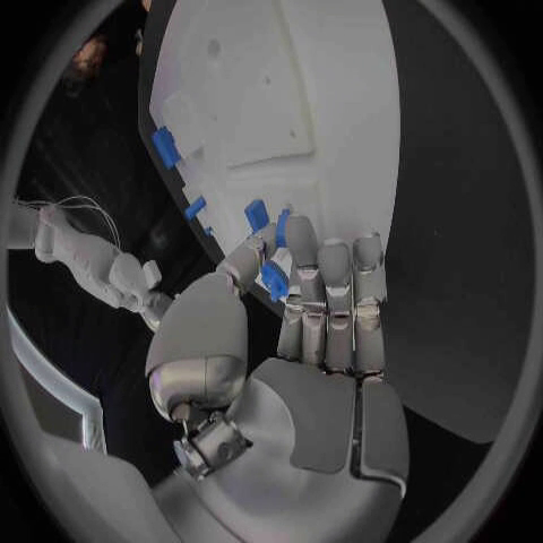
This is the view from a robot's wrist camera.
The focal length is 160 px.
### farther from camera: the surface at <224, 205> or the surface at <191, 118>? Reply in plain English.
That would be the surface at <224, 205>.

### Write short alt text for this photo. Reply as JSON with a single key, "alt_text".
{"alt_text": "A grey robot hand reaching toward small blue parts by a pale, smooth surface, with another robot hand at the left."}

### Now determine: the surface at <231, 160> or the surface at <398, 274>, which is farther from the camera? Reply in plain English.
The surface at <231, 160> sits farther back.

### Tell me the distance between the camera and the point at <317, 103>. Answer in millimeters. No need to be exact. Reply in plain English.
Maybe 68 millimeters.

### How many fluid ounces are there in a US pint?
16 fluid ounces

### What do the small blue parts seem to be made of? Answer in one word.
Plastic

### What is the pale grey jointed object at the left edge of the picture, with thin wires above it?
It looks like another robot hand.

